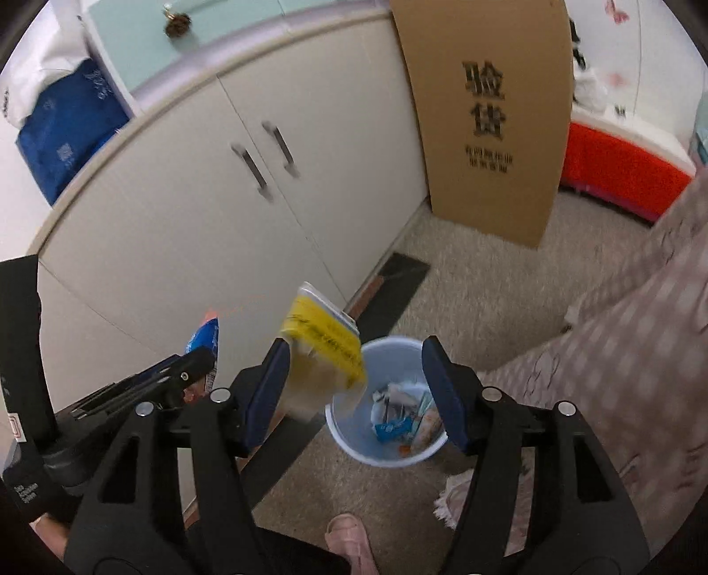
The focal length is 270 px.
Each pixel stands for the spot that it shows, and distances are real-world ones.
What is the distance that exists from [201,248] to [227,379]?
0.312 m

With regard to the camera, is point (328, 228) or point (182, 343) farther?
point (328, 228)

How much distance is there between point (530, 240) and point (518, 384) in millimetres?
728

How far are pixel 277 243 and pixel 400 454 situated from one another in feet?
1.828

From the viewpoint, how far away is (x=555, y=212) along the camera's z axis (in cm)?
85.8

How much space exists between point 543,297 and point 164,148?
985 millimetres

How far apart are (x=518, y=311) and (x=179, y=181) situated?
878 mm

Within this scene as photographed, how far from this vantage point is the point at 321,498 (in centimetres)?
55.1

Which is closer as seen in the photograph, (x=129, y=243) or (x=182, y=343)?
(x=129, y=243)

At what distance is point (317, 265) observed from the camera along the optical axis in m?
0.650

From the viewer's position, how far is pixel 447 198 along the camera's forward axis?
90.6 cm

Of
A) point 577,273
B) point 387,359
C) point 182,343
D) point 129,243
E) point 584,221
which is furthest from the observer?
point 584,221

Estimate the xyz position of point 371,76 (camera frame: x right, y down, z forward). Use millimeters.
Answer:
(38, -473, 536)

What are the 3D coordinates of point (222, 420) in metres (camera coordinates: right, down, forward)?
(-0.039, 0.043, 0.064)

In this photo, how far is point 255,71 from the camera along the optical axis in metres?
0.337

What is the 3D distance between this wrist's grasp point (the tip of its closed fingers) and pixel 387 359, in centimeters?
45.6

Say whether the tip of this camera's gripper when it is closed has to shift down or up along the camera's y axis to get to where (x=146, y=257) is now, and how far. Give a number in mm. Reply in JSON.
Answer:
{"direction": "up", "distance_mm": 59}

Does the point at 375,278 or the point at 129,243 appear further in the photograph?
the point at 375,278

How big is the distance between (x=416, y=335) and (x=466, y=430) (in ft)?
2.414

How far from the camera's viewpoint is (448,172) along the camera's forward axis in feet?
2.662

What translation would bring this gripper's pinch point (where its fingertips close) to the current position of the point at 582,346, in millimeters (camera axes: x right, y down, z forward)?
(167, 18, 16)

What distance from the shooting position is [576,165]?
2.445 ft

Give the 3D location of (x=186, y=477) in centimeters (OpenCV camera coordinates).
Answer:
(-45.6, 55.3, 46.9)

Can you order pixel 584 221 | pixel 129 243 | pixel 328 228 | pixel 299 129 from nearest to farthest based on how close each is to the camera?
pixel 129 243 < pixel 299 129 < pixel 328 228 < pixel 584 221

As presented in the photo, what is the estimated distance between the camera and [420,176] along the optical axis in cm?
89.9

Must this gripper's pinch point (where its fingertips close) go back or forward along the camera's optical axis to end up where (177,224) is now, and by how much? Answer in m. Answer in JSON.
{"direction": "forward", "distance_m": 0.219}

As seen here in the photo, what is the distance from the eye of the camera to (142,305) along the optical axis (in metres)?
0.334
